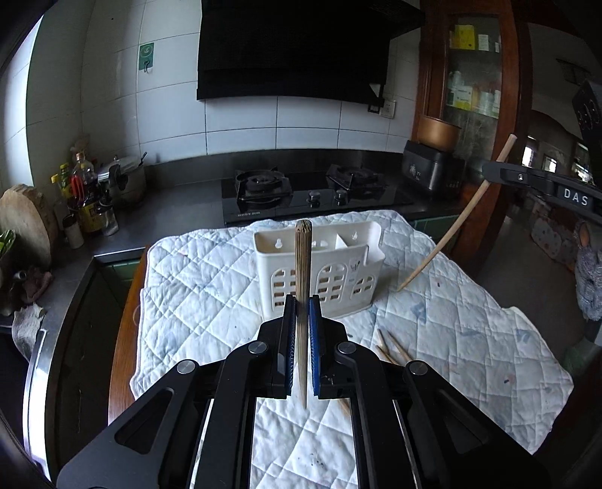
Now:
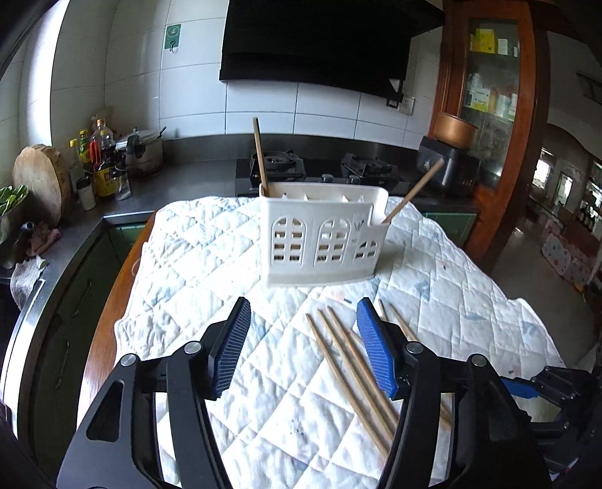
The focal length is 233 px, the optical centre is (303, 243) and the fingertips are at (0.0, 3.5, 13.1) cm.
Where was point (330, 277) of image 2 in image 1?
[329, 314]
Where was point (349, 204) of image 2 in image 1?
[344, 250]
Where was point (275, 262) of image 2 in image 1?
[276, 308]
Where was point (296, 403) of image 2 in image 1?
[312, 438]
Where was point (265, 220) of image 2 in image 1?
[263, 272]
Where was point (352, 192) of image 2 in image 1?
[345, 229]
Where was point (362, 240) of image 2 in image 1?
[359, 278]
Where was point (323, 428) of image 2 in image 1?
[339, 457]
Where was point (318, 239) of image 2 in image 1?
[317, 284]
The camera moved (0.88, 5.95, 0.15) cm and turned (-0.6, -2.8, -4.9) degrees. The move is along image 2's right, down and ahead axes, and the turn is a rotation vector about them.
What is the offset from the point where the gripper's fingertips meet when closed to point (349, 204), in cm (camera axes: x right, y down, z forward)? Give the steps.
Same point in image 1: (344, 250)
Lens distortion: small
Corrected for the turn = (344, 250) rotated by (0.6, 2.8, 4.9) degrees = (355, 252)
Disparity in y = 252 - 204 = 48 px
Pixels from centre = 252 - 243 = 9 px
Depth = (focal length * move down - pixels from centre * move ahead) / disparity = (233 * 5.95 - 9 * 0.15) / 48 = (1386.35 - 1.35) / 48 = 1385 / 48 = 28.9 cm
Right of the camera = (x - centre x) * depth / focal length = (349 - 303) * 28.9 / 233 = 5.7 cm
Down from the camera = (y - centre y) * depth / focal length = (204 - 243) * 28.9 / 233 = -4.8 cm
Offset = (right, down, depth) - fingertips = (5.7, -4.8, 28.9) - (0.0, 3.5, 13.1) = (5.7, -8.3, 15.8) cm
Between the fingers? no
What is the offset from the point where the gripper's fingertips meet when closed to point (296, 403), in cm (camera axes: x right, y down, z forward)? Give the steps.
Same point in image 1: (312, 438)
Lens distortion: too large to triangulate
Estimated depth ≈ 20.4 cm
Right of the camera ≈ -0.8 cm
Down from the camera ≈ 17.0 cm
Offset = (right, down, depth) - fingertips = (-0.8, 17.0, 20.4) - (0.0, 3.5, 13.1) = (-0.8, 13.5, 7.3) cm
Between the fingers? no
